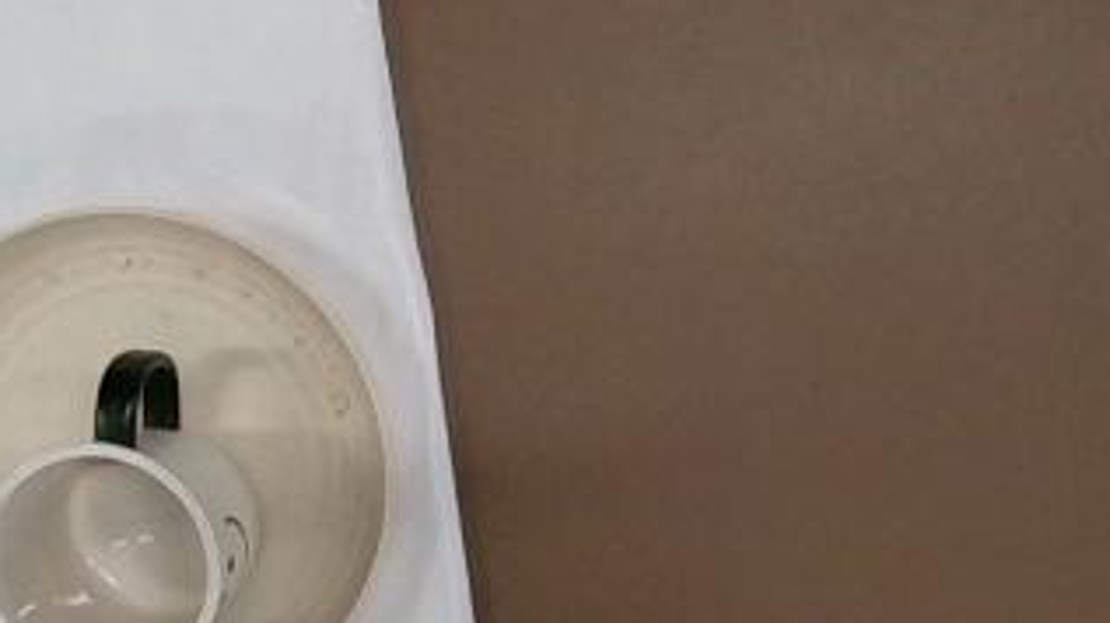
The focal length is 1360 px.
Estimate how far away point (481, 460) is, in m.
0.60
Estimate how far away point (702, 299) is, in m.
0.58
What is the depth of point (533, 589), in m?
0.61
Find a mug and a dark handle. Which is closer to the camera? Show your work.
Mug: pixel (113, 554), depth ≈ 60.5 cm
Dark handle: pixel (138, 390), depth ≈ 52.8 cm
Compare the depths: 52.8 < 60.5
Closer: dark handle
